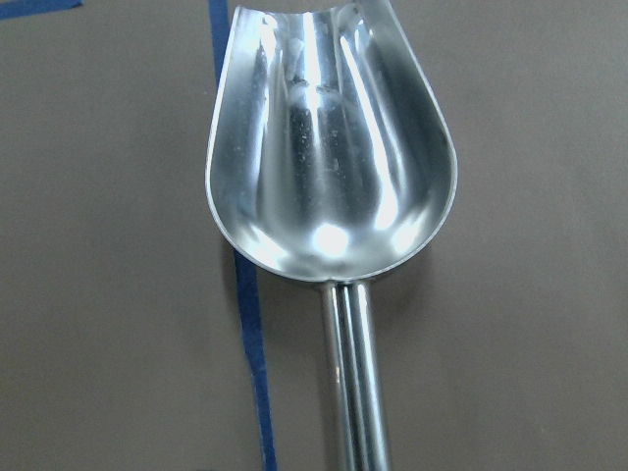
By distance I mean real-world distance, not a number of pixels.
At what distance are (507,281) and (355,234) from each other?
7.6 cm

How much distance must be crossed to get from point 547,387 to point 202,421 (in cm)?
15.5

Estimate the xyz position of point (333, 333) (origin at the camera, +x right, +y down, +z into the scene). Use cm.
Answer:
(0.8, 4.3, 19.8)

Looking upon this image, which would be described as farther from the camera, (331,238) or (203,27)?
(203,27)

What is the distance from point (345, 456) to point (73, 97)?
0.715 feet

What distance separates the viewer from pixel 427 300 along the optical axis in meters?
0.211

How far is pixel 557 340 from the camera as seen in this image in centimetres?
20.6

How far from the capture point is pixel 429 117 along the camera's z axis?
20.5cm

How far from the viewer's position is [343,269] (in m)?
0.195

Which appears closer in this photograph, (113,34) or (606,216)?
(606,216)

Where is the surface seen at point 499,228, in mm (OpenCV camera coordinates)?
(88, -3, 216)

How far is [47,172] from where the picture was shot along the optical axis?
0.744ft

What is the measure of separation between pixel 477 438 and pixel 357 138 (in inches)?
5.69

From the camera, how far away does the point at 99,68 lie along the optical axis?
0.236 m

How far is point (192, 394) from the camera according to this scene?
8.13 inches

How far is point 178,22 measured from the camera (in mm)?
239

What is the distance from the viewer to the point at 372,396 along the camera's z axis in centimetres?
19.0

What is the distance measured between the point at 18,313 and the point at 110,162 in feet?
0.276

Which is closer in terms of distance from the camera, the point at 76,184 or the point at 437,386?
the point at 437,386

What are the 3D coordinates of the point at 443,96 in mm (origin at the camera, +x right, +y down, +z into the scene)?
(64, -69, 227)

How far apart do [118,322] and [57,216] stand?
0.061m
